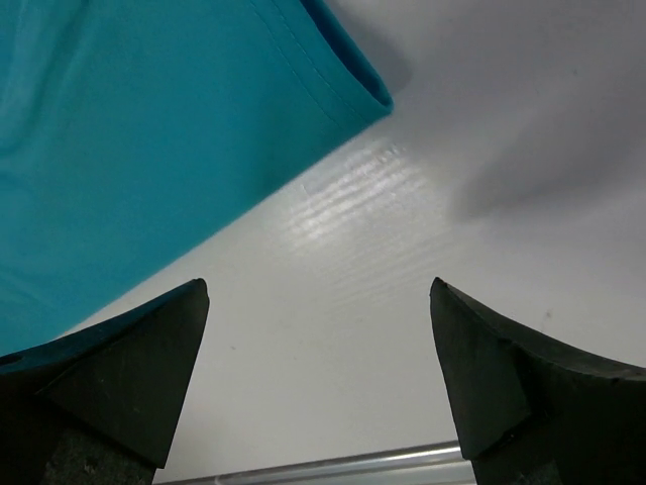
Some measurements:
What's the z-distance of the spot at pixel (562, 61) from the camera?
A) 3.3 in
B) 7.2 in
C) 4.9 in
C
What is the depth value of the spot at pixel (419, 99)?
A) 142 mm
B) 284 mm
A
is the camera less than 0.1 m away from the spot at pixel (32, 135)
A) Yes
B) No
B
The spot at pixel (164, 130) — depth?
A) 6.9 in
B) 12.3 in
A
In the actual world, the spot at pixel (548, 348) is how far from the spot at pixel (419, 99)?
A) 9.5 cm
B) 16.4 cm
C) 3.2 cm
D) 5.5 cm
A
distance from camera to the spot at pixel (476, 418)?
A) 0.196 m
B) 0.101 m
B
